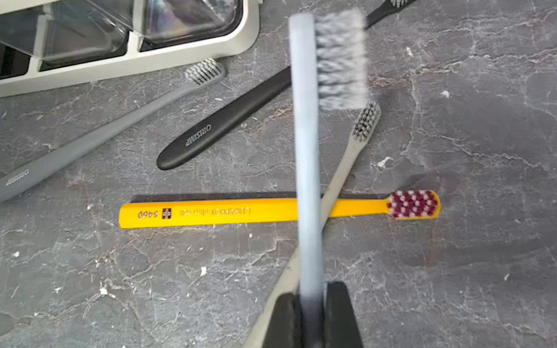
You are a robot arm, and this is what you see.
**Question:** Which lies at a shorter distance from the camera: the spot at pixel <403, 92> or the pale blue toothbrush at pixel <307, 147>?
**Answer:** The nearer one is the pale blue toothbrush at pixel <307, 147>.

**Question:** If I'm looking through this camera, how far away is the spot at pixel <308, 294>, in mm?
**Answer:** Approximately 92 millimetres.

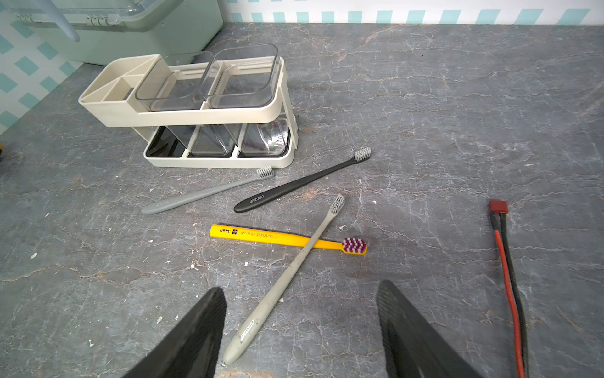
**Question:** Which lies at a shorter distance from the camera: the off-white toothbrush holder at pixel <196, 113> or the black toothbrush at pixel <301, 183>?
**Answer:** The nearer one is the off-white toothbrush holder.

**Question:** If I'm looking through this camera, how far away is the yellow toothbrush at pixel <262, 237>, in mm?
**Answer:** Approximately 239 millimetres.

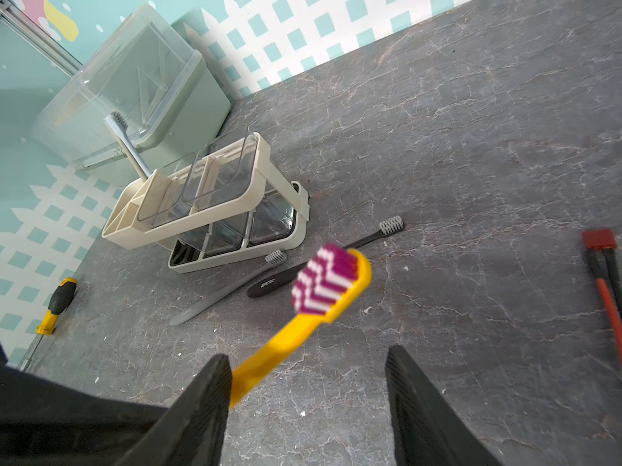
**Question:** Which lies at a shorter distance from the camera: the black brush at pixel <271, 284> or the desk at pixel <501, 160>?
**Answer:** The nearer one is the desk.

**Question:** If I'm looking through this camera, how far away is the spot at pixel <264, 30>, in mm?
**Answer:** Approximately 497 millimetres.

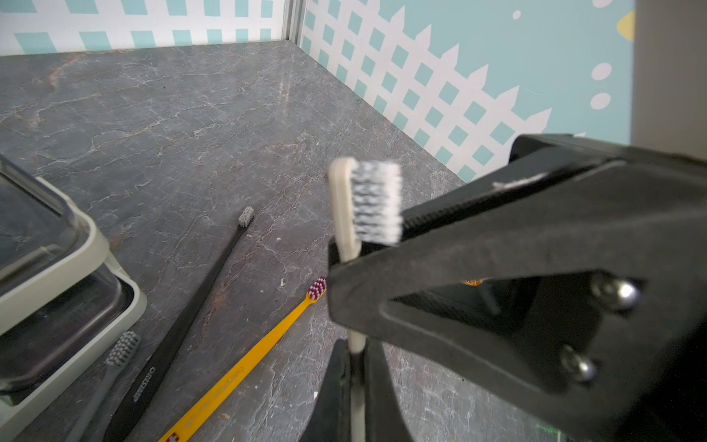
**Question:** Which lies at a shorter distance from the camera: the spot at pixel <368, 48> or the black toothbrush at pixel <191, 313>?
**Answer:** The nearer one is the black toothbrush at pixel <191, 313>.

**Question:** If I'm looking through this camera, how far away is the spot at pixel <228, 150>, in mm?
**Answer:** Approximately 318 millimetres.

